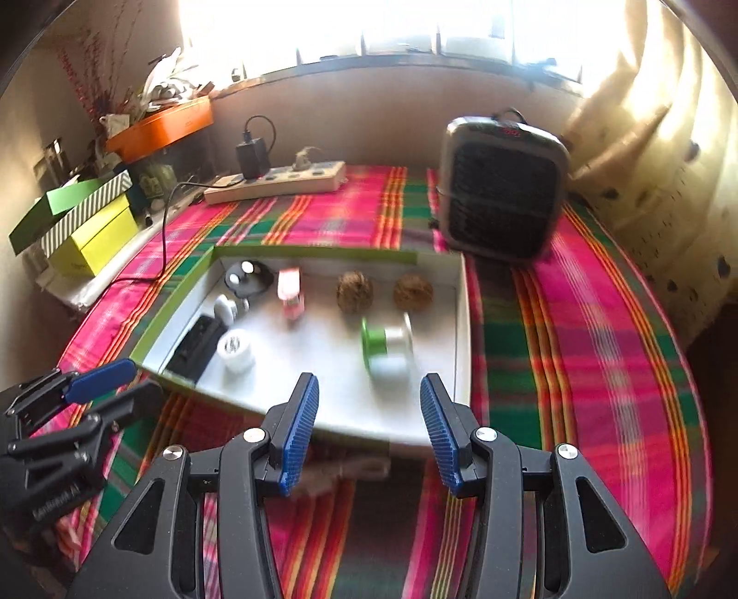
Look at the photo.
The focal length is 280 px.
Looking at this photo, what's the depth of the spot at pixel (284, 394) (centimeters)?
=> Around 17.7 cm.
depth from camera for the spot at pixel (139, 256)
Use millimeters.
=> Around 338 mm.
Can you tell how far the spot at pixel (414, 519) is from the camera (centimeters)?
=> Around 12.0 cm.
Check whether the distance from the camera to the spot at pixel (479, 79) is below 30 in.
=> Yes.
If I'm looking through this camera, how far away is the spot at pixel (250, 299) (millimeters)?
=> Around 241 mm.
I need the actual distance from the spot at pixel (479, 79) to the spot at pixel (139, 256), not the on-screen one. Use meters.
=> Around 0.637 m.
